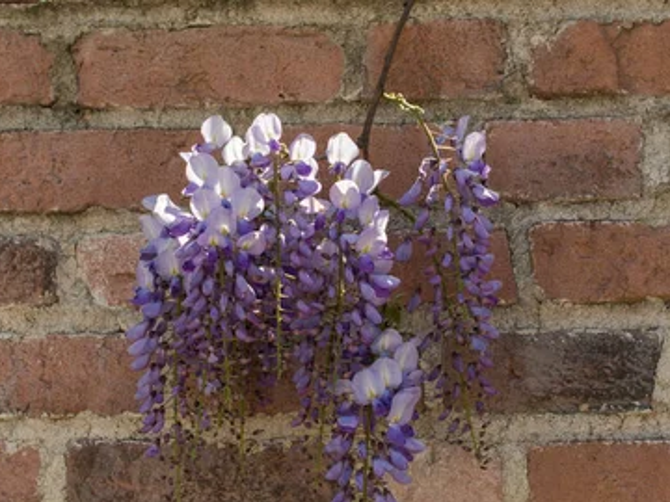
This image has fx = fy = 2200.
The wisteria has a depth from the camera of 5.0 feet.
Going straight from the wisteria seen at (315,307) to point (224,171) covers 0.4 feet.
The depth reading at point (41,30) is 5.5 feet.
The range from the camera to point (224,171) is 5.0 feet.
